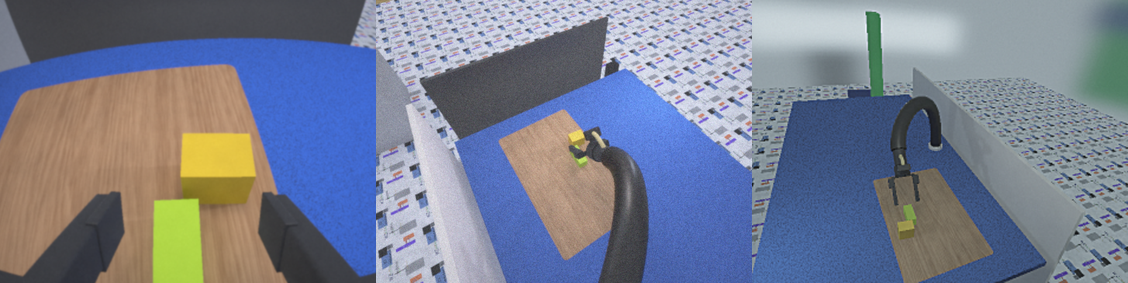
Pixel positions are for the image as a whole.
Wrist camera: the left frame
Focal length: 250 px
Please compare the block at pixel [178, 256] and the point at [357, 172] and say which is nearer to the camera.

block at pixel [178, 256]

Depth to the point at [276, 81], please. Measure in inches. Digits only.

13.9

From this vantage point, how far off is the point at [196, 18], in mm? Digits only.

615

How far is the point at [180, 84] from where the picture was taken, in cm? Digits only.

34.9

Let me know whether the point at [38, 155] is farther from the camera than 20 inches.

No

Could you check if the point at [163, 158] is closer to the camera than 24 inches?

Yes

